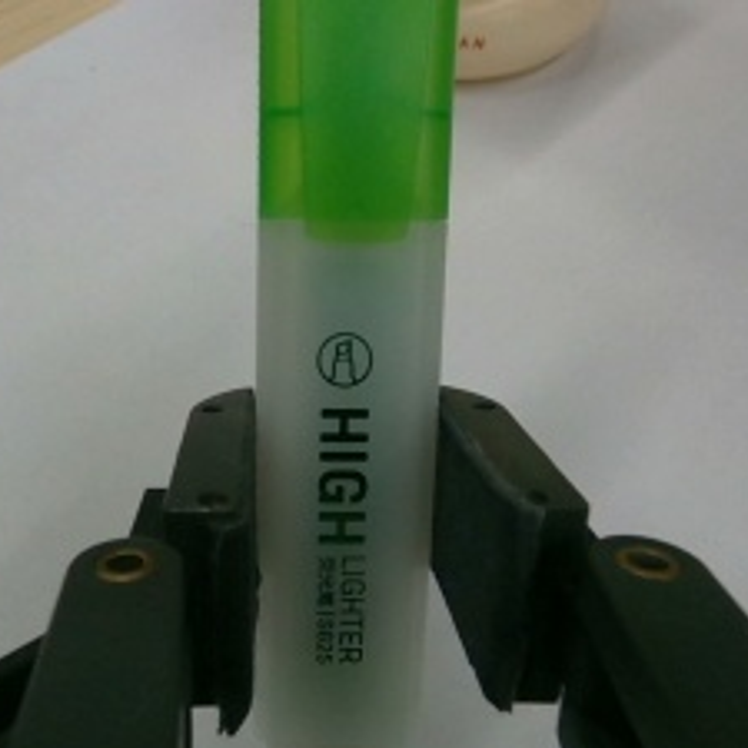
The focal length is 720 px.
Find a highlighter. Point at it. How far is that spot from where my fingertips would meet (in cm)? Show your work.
Where the fingertips would meet: at (344, 447), depth: about 11.4 cm
Highlighter: at (357, 54), depth: about 8.0 cm
Forward = object depth - fingertip depth = 8.0 - 11.4 = -3.4 cm
Right of the fingertips: about -0.1 cm
Down from the fingertips: about -4.6 cm
Total distance = sqrt(forward^2 + right^2 + down^2) = sqrt((-3.4)^2 + (-0.1)^2 + (-4.6)^2) = 5.7 cm
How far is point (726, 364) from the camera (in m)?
0.19
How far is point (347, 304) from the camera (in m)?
0.09
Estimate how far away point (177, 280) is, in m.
0.23
